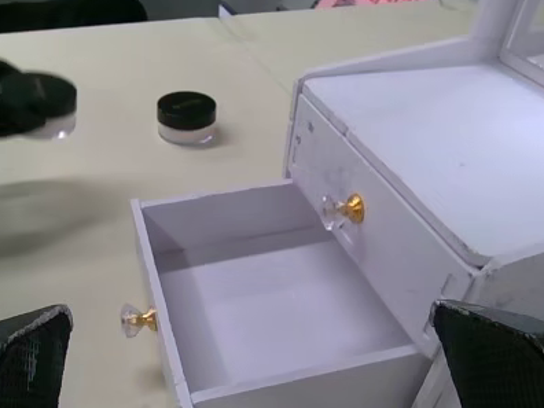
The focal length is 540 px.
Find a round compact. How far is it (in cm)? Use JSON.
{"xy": [187, 114], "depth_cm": 48.0}
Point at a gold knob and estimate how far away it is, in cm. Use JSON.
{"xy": [132, 320], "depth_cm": 28.7}
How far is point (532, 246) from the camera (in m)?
0.196
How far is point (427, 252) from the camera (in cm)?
21.8
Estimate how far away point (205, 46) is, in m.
0.662
